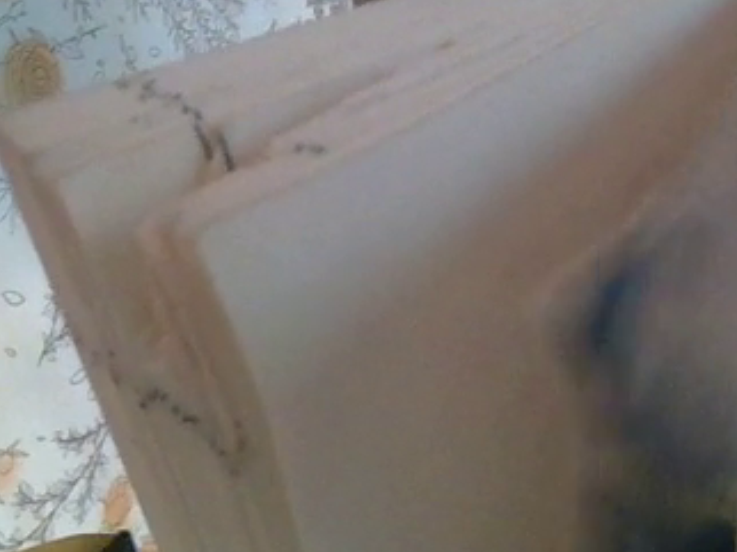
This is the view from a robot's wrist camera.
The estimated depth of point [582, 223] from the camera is 0.068 m.
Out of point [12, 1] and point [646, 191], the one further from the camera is point [12, 1].
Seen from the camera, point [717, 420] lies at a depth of 0.100 m.
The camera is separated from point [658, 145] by 0.076 m.
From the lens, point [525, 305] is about 0.064 m away.
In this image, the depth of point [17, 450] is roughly 0.302 m.
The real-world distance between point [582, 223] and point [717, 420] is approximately 0.044 m.
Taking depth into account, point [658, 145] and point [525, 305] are 0.022 m apart.
